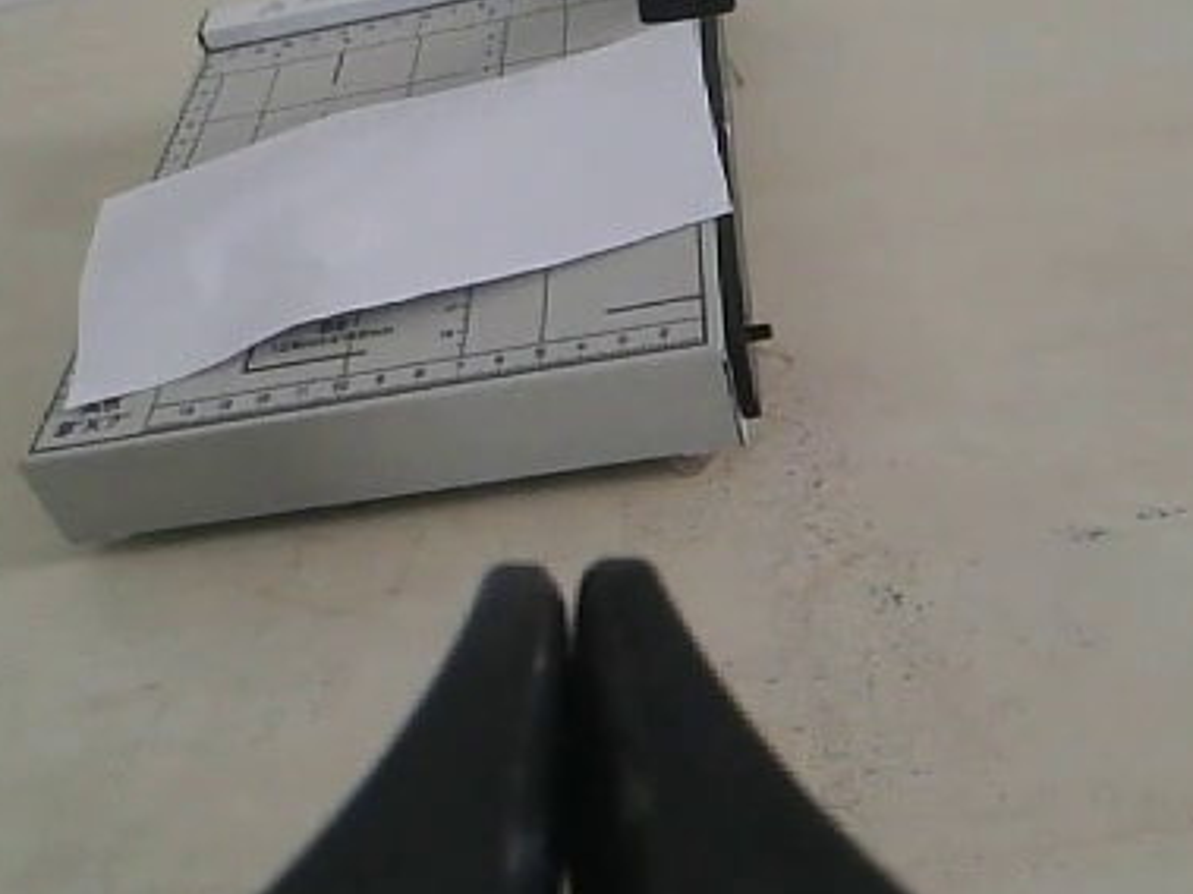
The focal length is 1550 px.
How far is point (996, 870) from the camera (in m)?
0.28
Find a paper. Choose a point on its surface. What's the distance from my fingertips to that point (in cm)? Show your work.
Where the fingertips would meet: at (570, 672), depth ≈ 12.0 cm
Paper: at (571, 158), depth ≈ 43.2 cm
Forward = object depth - fingertip depth = 43.2 - 12.0 = 31.2 cm
Right of the fingertips ≈ -0.1 cm
Down from the fingertips ≈ -6.0 cm
Total distance = √(forward² + right² + down²) = √(31.2² + (-0.1)² + (-6.0)²) = 31.8 cm
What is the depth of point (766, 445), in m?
0.38
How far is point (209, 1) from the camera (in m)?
0.68
